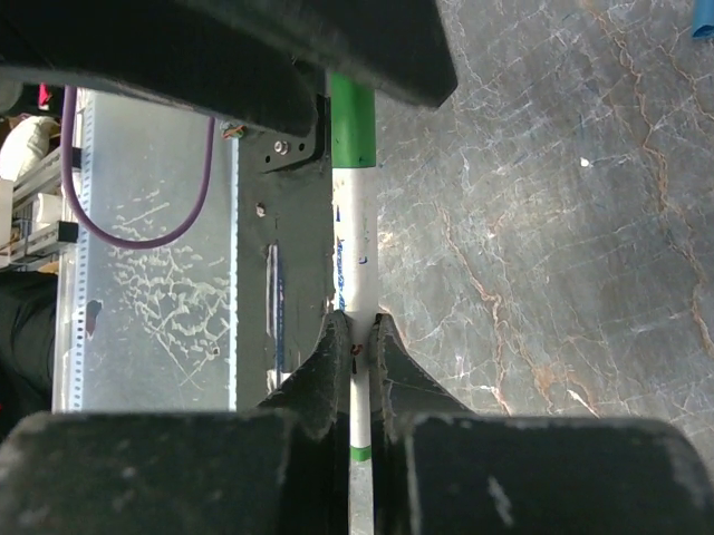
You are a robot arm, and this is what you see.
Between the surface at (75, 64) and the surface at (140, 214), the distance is 47.2 centimetres.
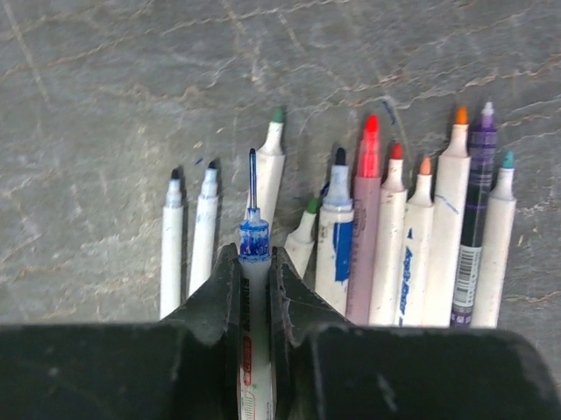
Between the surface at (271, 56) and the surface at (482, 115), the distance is 9.3 centimetres.
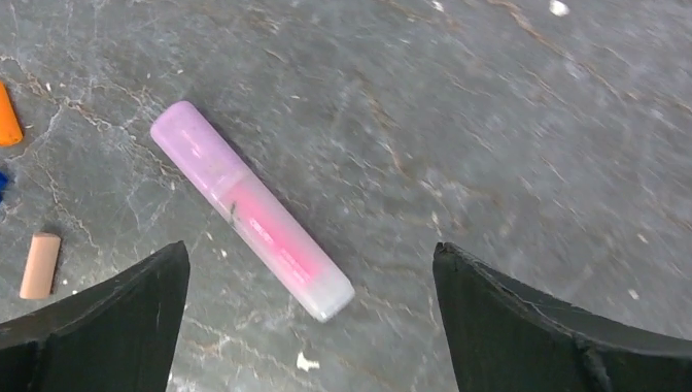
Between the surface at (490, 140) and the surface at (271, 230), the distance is 10.9 centimetres.
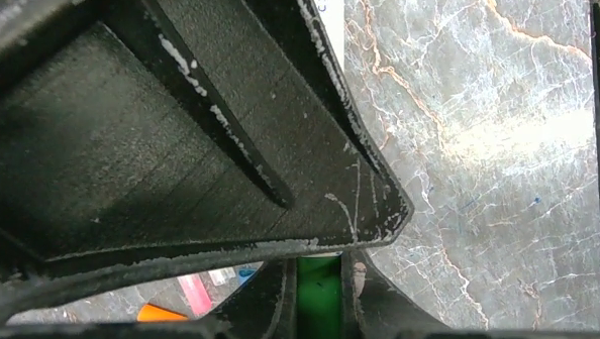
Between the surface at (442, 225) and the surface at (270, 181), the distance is 19.7 centimetres.
